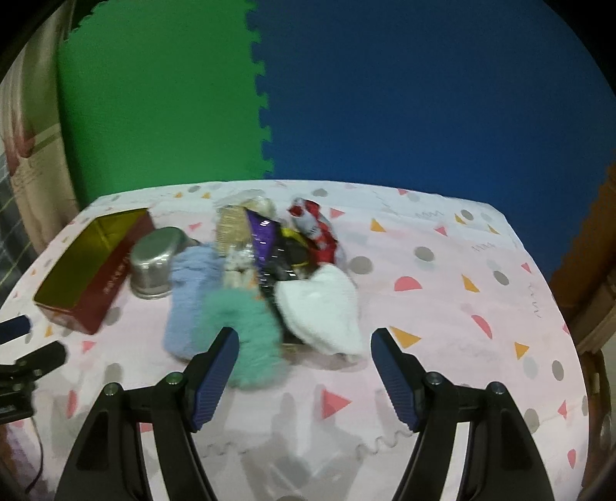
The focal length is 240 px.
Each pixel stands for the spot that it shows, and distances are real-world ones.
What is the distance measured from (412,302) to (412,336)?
0.152 feet

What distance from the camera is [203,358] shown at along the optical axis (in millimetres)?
87

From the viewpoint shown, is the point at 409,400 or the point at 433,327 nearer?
the point at 409,400

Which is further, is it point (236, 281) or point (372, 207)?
point (372, 207)

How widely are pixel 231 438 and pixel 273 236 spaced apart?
0.641 ft

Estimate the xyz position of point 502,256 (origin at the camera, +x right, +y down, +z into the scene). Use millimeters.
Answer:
(350, -18, 311)

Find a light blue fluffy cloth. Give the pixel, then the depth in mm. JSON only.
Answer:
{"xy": [189, 297], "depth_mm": 202}

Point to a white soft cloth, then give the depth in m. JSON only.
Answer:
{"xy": [322, 308], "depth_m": 0.180}

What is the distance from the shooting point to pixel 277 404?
0.583ft

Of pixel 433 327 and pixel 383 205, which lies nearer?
pixel 433 327

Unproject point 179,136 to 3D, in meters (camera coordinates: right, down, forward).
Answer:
(-0.296, -0.309, 0.448)

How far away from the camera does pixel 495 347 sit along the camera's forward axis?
0.644 feet

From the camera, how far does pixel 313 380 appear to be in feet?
0.64

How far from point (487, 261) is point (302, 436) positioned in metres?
0.36

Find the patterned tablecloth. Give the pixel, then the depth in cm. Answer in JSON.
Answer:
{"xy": [462, 308], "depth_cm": 24.0}

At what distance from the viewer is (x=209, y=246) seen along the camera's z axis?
0.23 metres

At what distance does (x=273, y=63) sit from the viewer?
12.79 inches

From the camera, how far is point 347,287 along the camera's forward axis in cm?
21.1

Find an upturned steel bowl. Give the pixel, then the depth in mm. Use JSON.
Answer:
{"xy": [154, 262], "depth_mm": 258}

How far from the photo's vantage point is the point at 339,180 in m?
0.48

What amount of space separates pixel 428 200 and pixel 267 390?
44.8cm

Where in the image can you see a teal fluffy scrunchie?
(241, 332)
